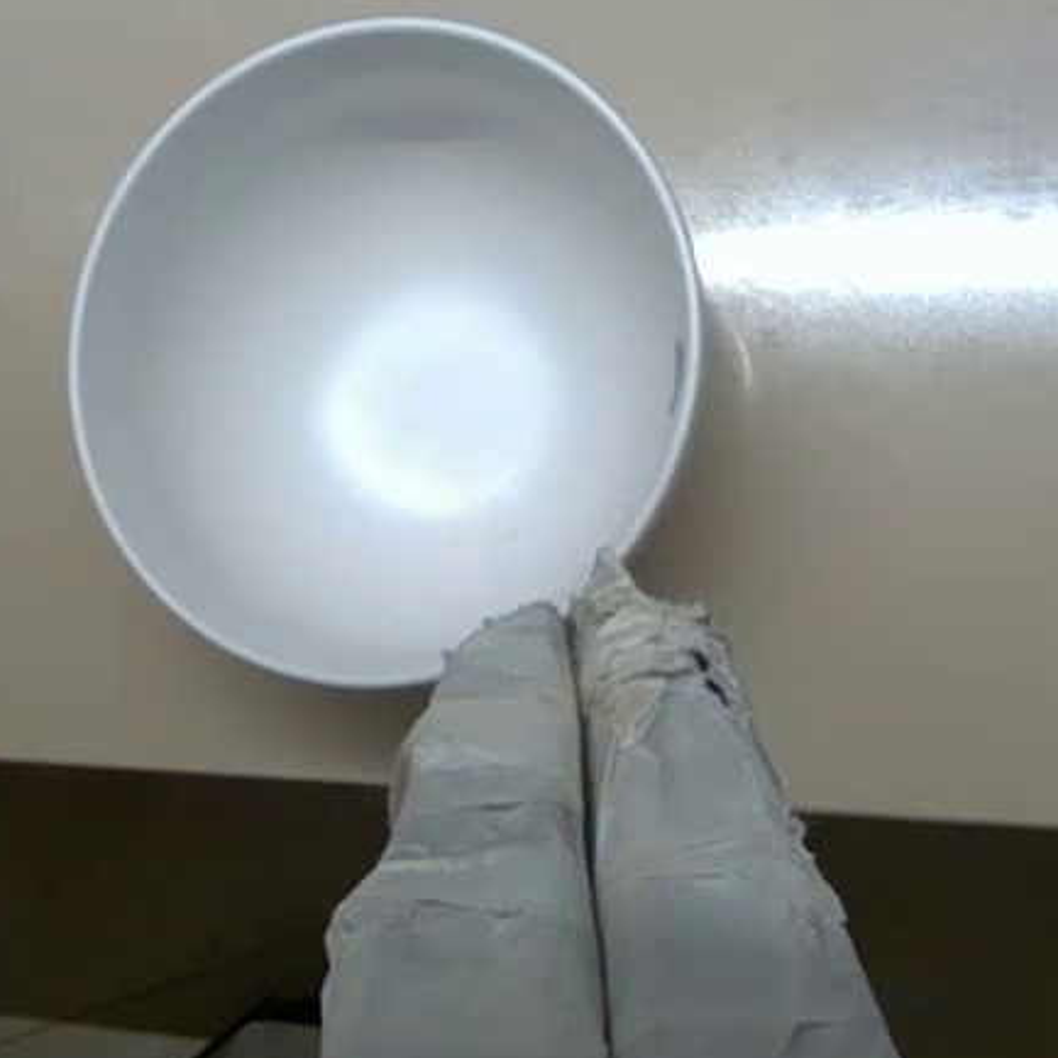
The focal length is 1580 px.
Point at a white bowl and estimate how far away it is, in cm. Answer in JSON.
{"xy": [392, 279], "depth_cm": 31.4}
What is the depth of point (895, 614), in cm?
30.8
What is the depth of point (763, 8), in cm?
30.9
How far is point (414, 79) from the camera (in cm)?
28.4
